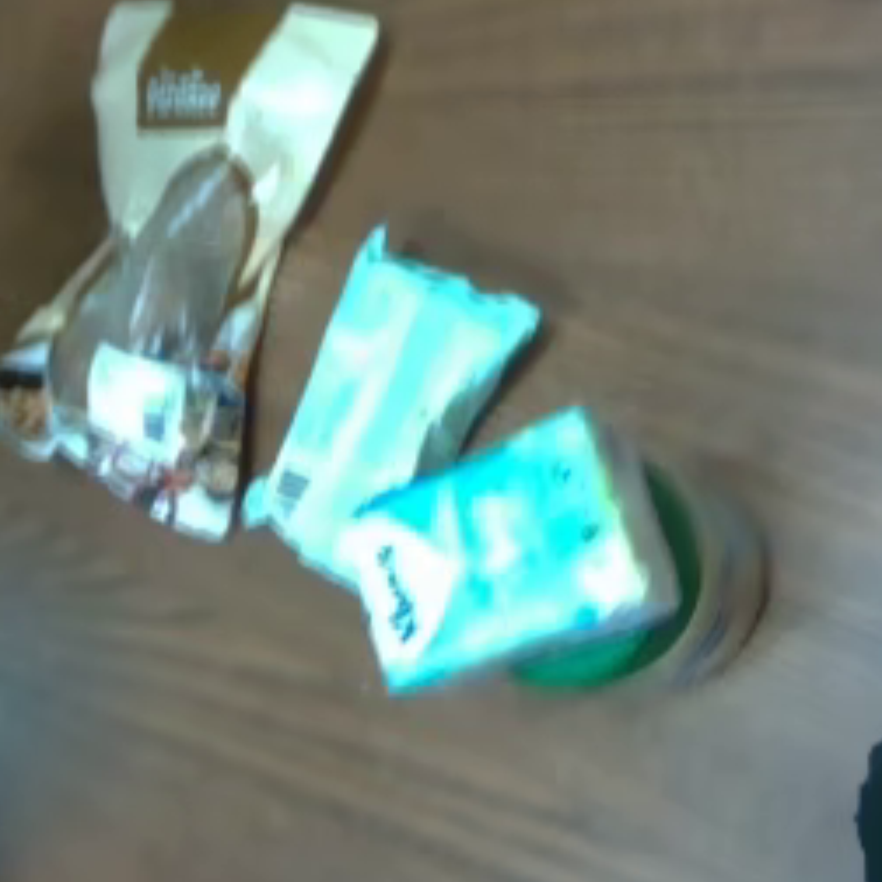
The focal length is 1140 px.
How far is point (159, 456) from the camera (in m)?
0.472
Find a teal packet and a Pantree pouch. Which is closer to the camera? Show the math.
Teal packet: pixel (509, 561), depth ≈ 27.4 cm
Pantree pouch: pixel (428, 334), depth ≈ 40.0 cm
Comparison: 27.4 < 40.0
Answer: teal packet
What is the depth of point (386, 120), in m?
0.471
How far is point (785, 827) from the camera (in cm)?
32.6
